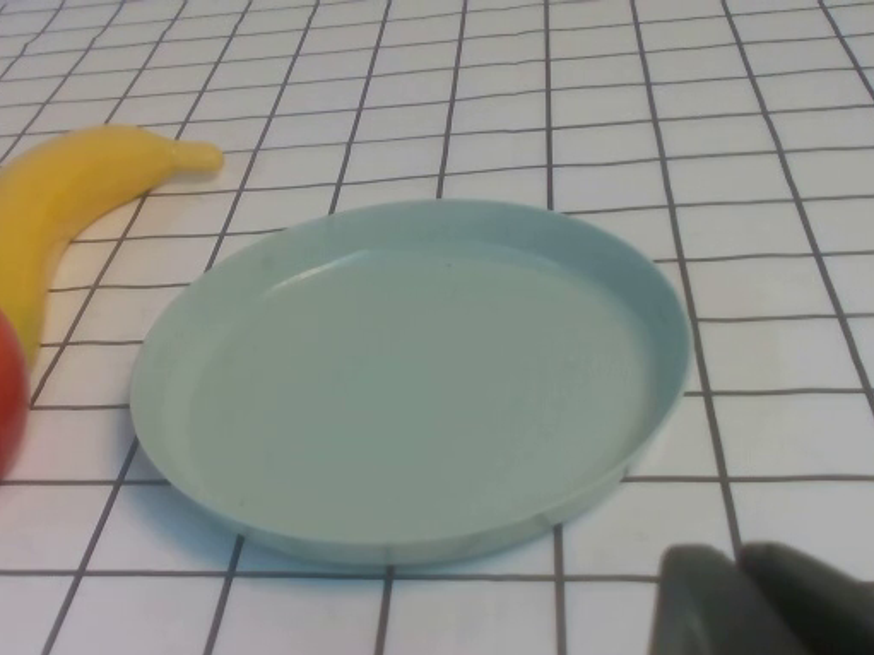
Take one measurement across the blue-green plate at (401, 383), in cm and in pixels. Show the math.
Real span ~ 18.7 cm
Edge pixels: (132, 410), (690, 354)
Span in pixels = sqrt((690 - 132)**2 + (410 - 354)**2) = 561 px
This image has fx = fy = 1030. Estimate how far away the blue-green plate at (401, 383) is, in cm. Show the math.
Depth = focal length * real span / span in pixels = 1030 * 18.7 / 561 = 34.3 cm
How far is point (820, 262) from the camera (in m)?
0.394
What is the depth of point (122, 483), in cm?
35.2
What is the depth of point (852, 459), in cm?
31.5
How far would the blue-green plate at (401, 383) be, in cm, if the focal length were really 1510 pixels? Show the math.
Depth = focal length * real span / span in pixels = 1510 * 18.7 / 561 = 50.3 cm
